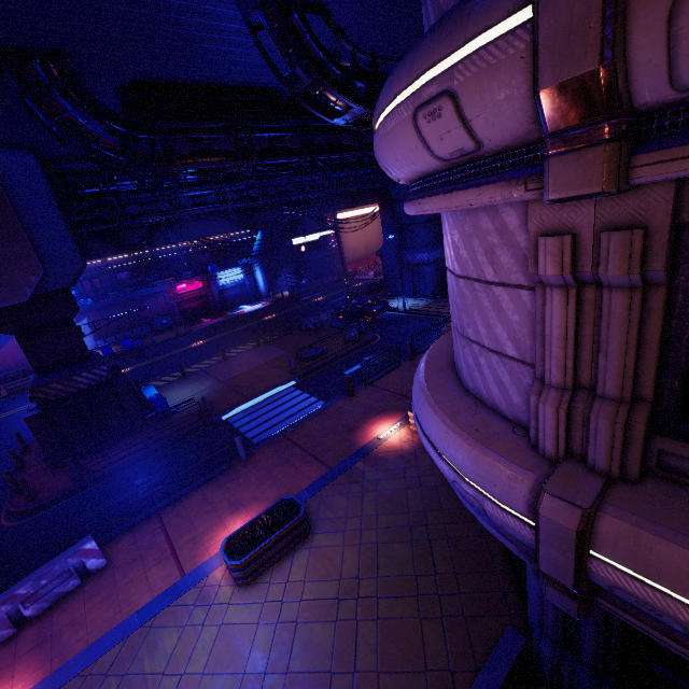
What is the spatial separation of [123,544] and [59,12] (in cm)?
1324

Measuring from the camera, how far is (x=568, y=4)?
2.08 metres

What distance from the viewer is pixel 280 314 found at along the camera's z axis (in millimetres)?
35344

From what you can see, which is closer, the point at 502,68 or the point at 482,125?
the point at 502,68

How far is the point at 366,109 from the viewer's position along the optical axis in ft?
26.6

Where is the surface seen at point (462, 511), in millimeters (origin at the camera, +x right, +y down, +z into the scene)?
(3155, 4480, 9219)

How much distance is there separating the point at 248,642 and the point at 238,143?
13.2 m

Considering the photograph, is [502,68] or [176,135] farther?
[176,135]

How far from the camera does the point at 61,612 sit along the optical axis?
8.80 meters

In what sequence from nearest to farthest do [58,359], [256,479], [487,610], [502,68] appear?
[502,68] < [487,610] < [256,479] < [58,359]

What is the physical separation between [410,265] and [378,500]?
78.3 ft

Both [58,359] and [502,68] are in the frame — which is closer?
[502,68]

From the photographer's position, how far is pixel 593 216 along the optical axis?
3.09 meters

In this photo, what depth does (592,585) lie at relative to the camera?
393 centimetres

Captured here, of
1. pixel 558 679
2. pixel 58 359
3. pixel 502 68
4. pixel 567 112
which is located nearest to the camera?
pixel 567 112

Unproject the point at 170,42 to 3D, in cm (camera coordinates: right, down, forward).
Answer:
(-432, -751, 856)

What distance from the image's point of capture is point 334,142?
13273mm

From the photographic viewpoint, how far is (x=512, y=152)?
3.12 m

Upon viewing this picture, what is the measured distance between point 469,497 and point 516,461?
0.93 m

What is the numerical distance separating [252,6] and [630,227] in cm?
795

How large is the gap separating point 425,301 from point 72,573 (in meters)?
25.8

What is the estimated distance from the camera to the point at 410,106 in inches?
135

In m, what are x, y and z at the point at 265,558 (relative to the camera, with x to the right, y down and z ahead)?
(-1.97, 5.31, 8.56)
